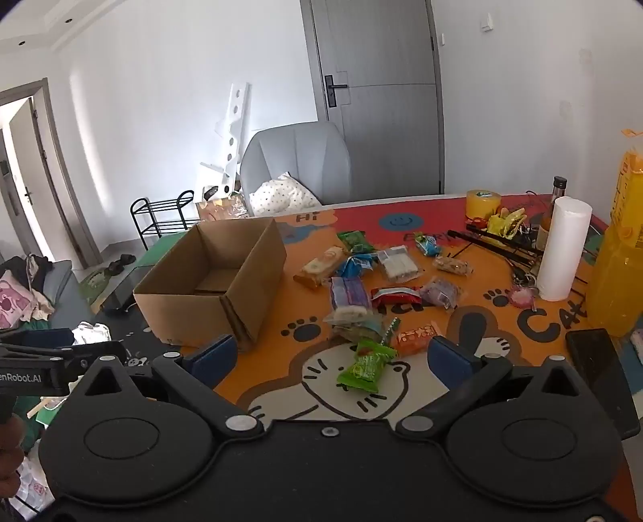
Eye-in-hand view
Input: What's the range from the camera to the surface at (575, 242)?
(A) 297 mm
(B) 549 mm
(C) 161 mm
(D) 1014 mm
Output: (A)
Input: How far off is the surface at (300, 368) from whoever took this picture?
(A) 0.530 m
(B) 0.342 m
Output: (B)
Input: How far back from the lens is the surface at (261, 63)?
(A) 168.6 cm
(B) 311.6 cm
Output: (A)
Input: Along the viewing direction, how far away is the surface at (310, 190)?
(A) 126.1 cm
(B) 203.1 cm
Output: (A)
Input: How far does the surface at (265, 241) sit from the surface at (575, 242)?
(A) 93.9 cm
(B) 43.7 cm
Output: (B)
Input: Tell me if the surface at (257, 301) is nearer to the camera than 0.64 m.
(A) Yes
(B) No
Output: (A)
